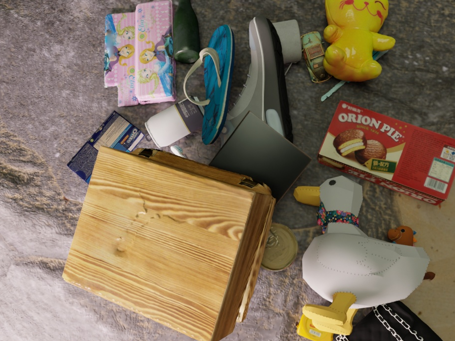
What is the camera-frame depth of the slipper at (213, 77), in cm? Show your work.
Opposite edges: (222, 24), (206, 144)
Real size across the line of sight: about 22.4 cm
Size in pixels = sqrt((222 - 206)^2 + (144 - 24)^2) = 121 px
Focal length: about 450 px
Distance from the camera = focal length * real size / size in pixels = 450 * 22.4 / 121 = 83.3 cm
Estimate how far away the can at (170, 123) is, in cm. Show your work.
Opposite edges: (149, 135), (203, 108)
Real size across the line of sight: about 11.9 cm
Size in pixels = sqrt((203 - 149)^2 + (135 - 108)^2) = 60 px
Distance from the camera = focal length * real size / size in pixels = 450 * 11.9 / 60 = 89.2 cm
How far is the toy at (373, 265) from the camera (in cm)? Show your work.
Opposite edges: (343, 176), (343, 334)
Real size across the line of sight: about 26.5 cm
Size in pixels = 334 - 176 = 158 px
Distance from the camera = focal length * real size / size in pixels = 450 * 26.5 / 158 = 75.5 cm
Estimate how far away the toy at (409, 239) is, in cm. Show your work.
Opposite edges: (391, 228), (434, 278)
Real size across the line of sight: about 11.6 cm
Size in pixels = sqrt((434 - 391)^2 + (278 - 228)^2) = 66 px
Distance from the camera = focal length * real size / size in pixels = 450 * 11.6 / 66 = 79.1 cm
